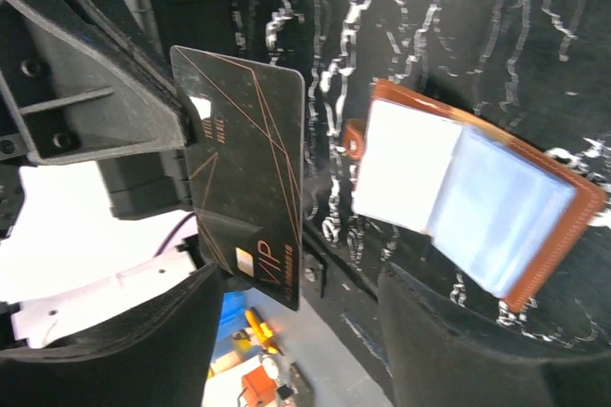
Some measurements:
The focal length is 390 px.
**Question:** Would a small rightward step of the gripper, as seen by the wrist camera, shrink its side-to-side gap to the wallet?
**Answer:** Yes.

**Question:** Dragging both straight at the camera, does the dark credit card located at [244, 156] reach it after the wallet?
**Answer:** No.

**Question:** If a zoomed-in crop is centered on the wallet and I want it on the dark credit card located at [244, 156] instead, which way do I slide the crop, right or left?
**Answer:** Left.

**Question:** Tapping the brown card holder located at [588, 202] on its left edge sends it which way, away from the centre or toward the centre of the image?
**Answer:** Away from the centre.

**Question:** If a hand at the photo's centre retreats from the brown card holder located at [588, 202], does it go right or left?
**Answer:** Left.

